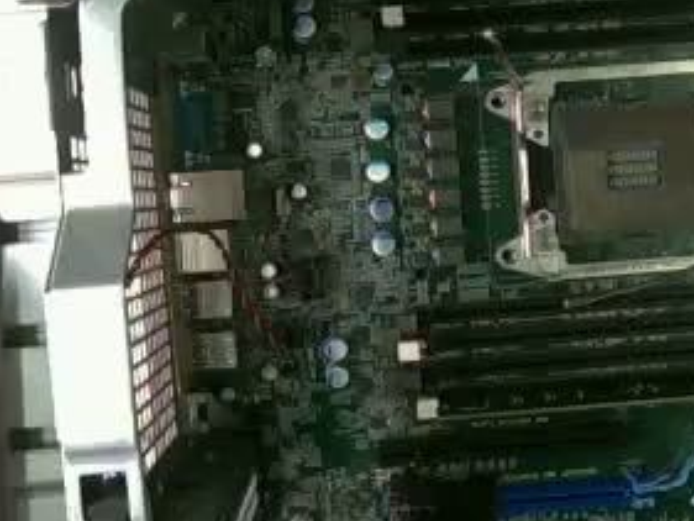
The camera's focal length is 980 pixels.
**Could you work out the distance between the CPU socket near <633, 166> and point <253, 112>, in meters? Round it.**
Around 0.14 m, point to point.

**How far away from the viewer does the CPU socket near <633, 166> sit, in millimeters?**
Roughly 347 mm from the viewpoint.

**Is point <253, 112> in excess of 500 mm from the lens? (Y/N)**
N

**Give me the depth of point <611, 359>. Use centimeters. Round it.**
It's about 35 cm away.

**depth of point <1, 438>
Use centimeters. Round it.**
It's 38 cm away.

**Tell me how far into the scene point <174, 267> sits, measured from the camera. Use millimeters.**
That's 324 mm.

